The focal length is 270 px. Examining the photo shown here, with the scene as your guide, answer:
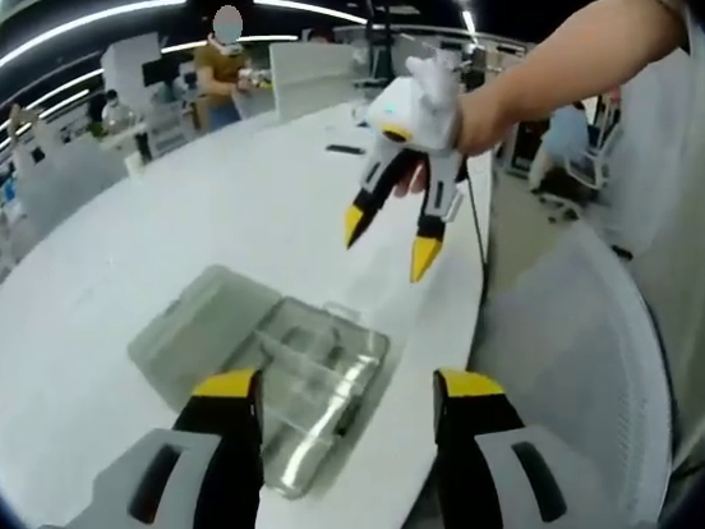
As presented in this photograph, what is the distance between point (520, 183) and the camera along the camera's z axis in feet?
7.935

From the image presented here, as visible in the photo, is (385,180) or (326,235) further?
(326,235)

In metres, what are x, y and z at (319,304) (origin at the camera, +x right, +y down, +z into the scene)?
(-0.039, 0.048, 0.321)

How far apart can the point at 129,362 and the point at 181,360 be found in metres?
0.102

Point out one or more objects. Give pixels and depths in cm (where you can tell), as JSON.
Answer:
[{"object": "person", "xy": [222, 68]}, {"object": "box", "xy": [312, 387], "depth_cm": 24.2}]

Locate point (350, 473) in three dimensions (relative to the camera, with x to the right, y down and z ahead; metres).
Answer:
(0.000, 0.178, 0.180)

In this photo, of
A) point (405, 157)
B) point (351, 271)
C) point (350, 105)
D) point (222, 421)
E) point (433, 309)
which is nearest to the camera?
point (222, 421)

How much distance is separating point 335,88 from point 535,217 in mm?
1876

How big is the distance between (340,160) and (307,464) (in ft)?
2.134

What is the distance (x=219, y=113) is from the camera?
1170 mm

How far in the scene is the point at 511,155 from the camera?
2375mm

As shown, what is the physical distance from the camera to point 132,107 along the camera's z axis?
86.88 inches

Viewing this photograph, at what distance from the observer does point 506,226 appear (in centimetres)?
179.8

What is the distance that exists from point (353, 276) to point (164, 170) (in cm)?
81.6

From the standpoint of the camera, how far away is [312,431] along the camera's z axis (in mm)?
209

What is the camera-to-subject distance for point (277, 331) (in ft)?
0.887

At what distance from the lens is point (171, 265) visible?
1.219 feet

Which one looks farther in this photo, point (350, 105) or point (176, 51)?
point (176, 51)
